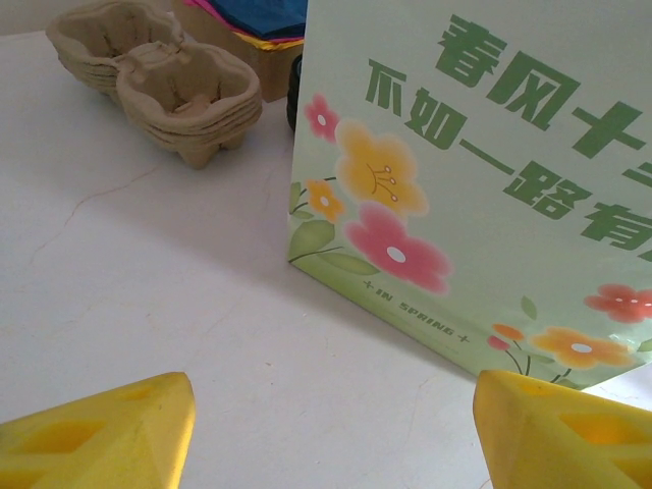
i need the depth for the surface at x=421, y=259 22.0 centimeters
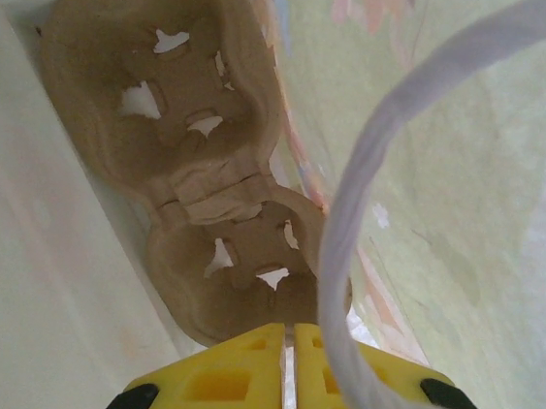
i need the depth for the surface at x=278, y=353 7.5 centimeters
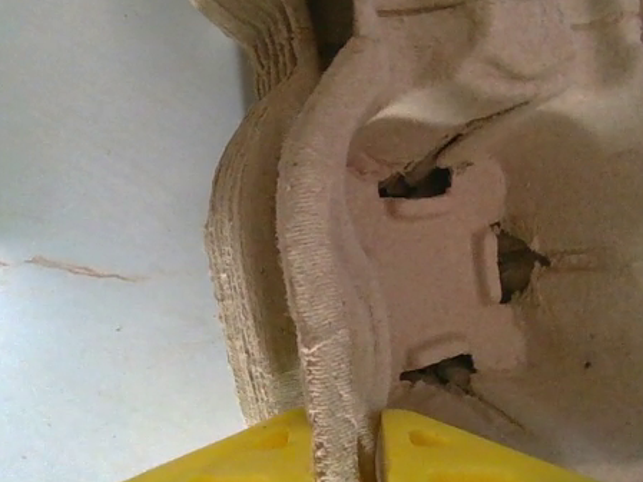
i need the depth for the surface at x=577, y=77 11.2 centimeters
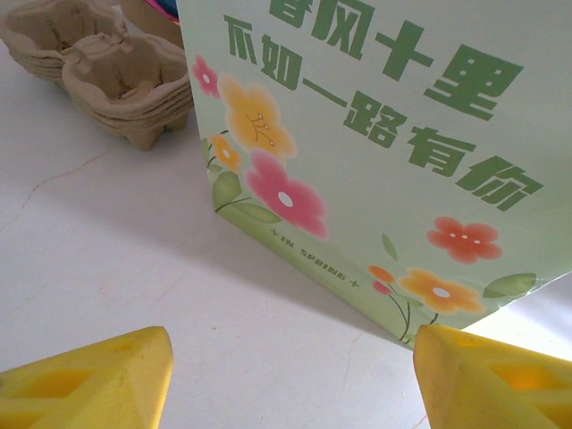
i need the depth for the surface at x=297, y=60 13.7 centimeters
